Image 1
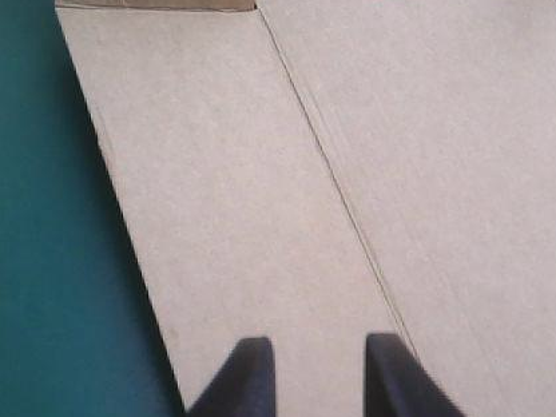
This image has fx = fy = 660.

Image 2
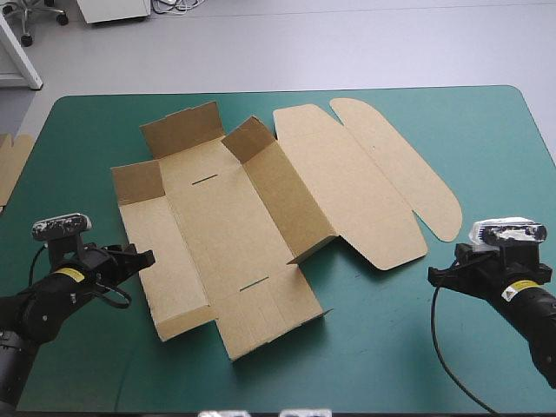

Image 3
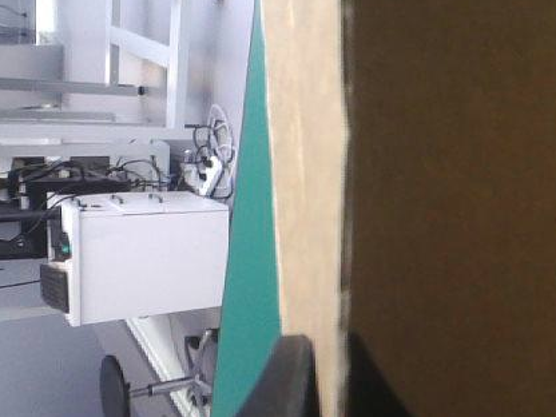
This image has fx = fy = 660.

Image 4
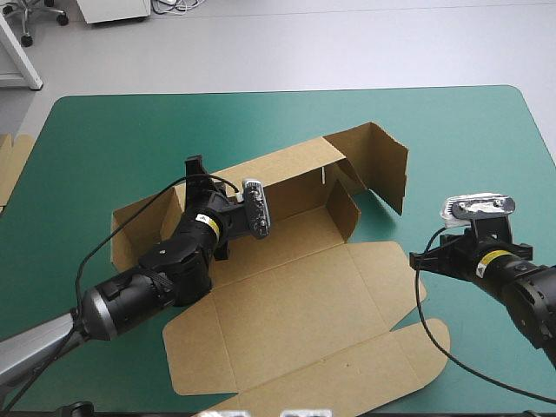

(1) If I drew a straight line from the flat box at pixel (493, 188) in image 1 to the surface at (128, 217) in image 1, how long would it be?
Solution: 171 mm
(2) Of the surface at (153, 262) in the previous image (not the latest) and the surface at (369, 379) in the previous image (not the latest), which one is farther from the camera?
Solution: the surface at (153, 262) in the previous image (not the latest)
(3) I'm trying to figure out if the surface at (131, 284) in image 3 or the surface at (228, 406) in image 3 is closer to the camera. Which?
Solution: the surface at (228, 406) in image 3
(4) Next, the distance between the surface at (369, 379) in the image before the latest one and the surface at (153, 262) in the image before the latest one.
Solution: 3325 mm
